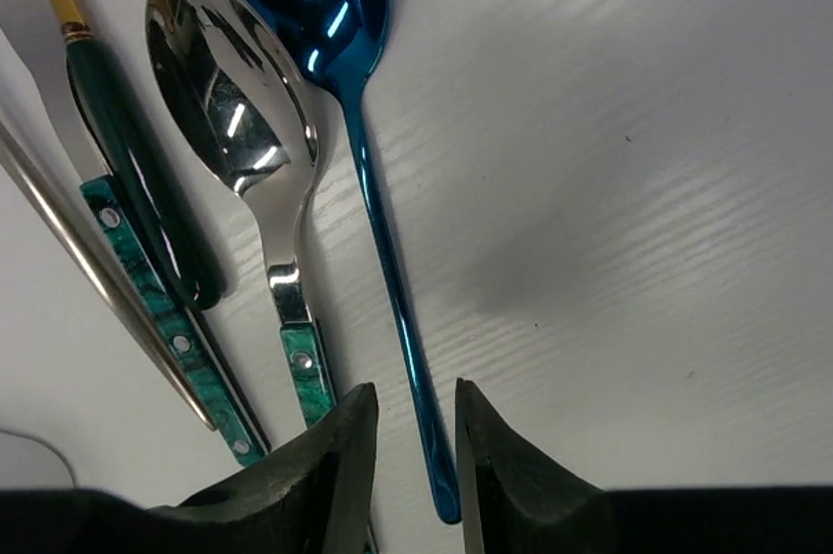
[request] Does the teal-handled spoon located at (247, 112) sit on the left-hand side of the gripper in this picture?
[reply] yes
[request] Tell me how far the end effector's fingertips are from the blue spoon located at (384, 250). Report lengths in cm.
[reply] 4.5
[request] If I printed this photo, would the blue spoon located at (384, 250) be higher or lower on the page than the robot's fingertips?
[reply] higher
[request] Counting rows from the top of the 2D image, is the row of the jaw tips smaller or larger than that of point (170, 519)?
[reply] smaller
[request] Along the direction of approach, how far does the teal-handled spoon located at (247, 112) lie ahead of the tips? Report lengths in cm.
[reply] 4.9
